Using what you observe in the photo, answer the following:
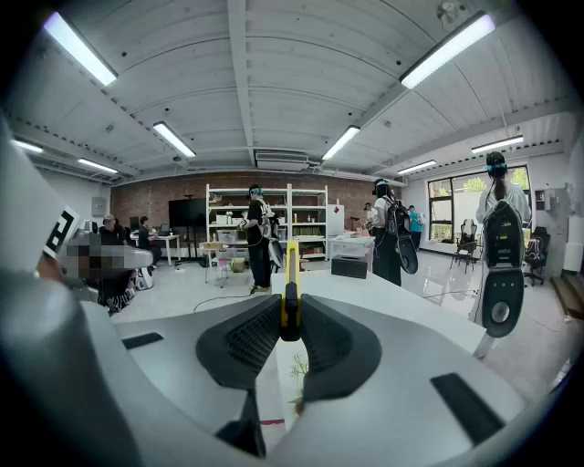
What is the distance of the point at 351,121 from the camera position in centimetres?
201.8

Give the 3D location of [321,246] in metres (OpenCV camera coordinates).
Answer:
(0.728, 0.450, 3.756)

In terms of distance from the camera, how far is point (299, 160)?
10.604 feet

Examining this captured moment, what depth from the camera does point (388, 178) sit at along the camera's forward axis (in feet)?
14.54

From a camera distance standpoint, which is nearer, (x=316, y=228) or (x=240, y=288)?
(x=240, y=288)

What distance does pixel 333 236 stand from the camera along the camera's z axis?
3596mm

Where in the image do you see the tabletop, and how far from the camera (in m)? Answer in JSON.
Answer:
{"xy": [365, 295], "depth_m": 0.533}

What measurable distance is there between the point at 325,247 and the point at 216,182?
11.567 feet

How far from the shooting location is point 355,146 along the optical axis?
112.99 inches

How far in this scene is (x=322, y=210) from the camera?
371.1 cm

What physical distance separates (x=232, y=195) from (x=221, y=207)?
71.8 centimetres

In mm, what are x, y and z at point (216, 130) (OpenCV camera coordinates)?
(-1526, -1938, 2126)

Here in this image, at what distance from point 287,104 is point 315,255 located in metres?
3.28

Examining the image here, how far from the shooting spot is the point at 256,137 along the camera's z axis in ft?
8.35

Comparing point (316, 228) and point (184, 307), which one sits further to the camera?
point (316, 228)

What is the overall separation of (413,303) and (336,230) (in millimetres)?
3257

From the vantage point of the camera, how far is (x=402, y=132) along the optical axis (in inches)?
78.94

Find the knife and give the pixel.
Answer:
(292, 278)

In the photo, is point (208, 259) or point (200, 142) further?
point (208, 259)
